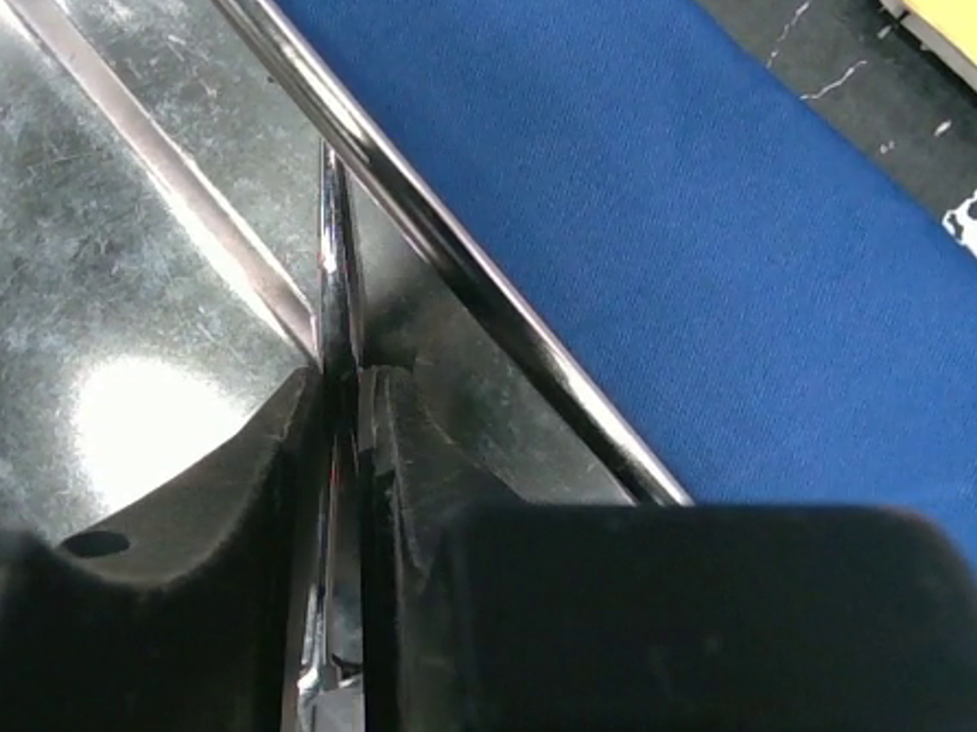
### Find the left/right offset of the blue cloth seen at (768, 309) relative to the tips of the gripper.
Right 7.2 cm

